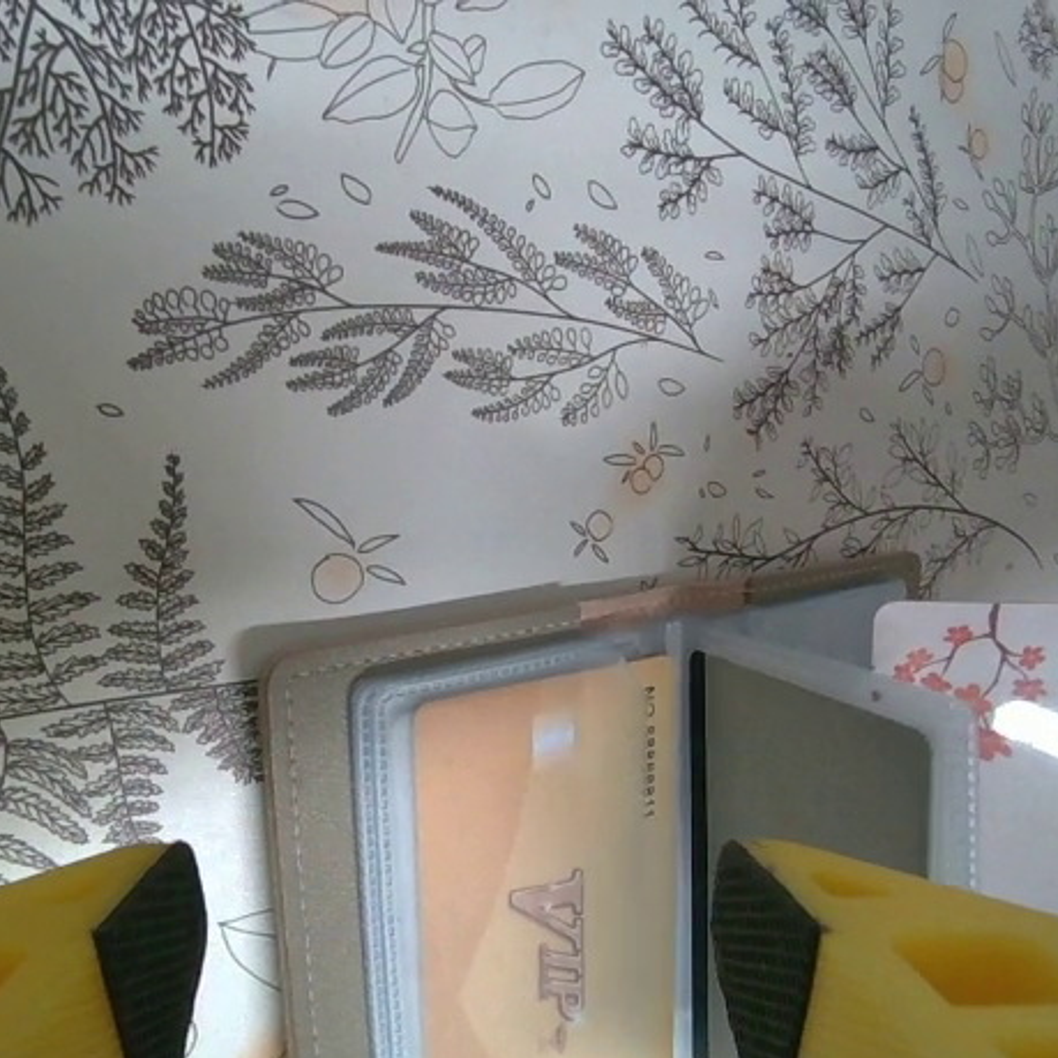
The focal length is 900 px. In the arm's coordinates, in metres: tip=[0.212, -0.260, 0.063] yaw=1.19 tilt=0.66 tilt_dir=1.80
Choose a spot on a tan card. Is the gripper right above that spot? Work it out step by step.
Tan card: at (549, 777)
Spot straight below the gripper: (279, 760)
Error right in the image ≈ 0.043 m
Error up in the image ≈ -0.009 m
Image right, in the arm's axes = (cos(yaw), sin(yaw)) = (cos(1.19), sin(1.19)) = (0.372, 0.928)
Image up, in the arm's axes = (-sin(yaw), cos(yaw)) = (-0.928, 0.372)
Move = error right × image right + error up × image up = 0.043 × (0.372, 0.928) + (-0.009) × (-0.928, 0.372) = (0.024, 0.037) m
Target = tip + move = (0.212, -0.260) + (0.024, 0.037) = (0.236, -0.223) m
Distance to move = √(0.024² + 0.037²) = 0.044 m
Lined up (within 0.02 m)? 0.044 ≥ 0.02, so no
